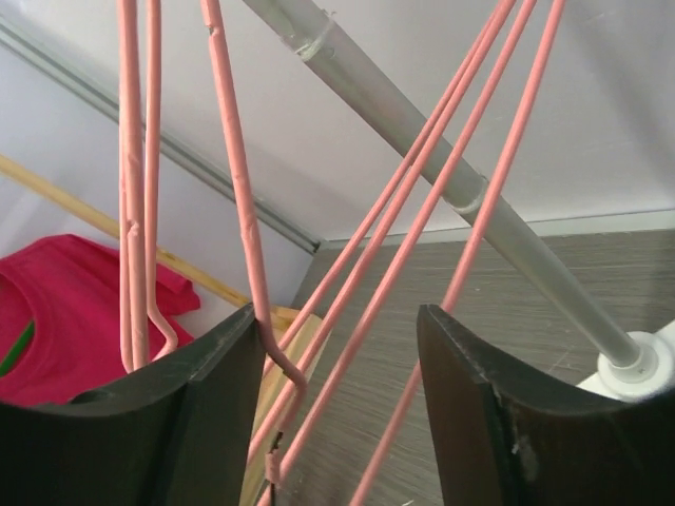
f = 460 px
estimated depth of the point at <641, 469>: 4.1 cm
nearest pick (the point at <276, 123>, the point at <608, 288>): the point at <608, 288>
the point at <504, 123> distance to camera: 43.7 cm
